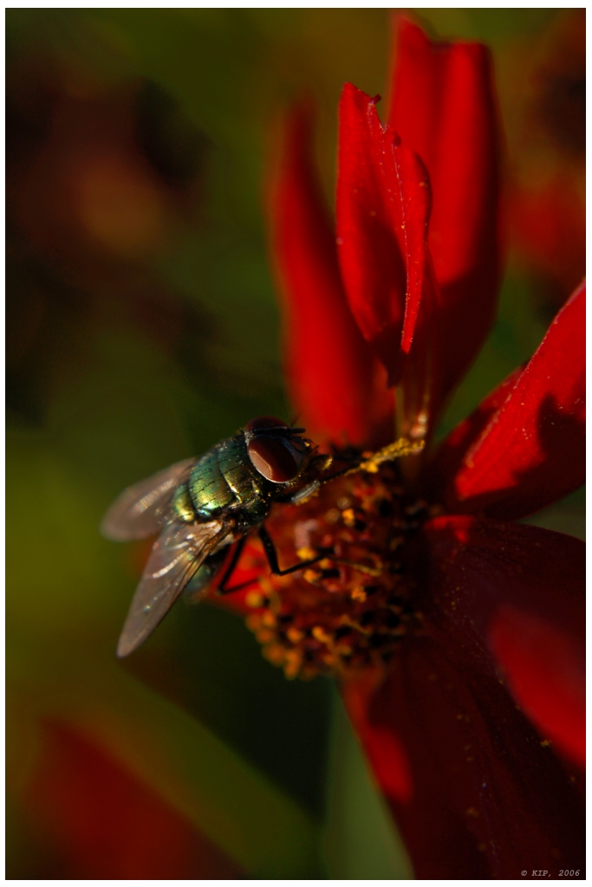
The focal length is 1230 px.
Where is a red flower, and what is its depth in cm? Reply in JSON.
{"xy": [445, 513], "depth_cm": 3.8}
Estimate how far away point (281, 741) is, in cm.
4.9
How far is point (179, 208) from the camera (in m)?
0.053
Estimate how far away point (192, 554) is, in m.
0.039
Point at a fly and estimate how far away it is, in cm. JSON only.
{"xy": [218, 512], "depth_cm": 3.9}
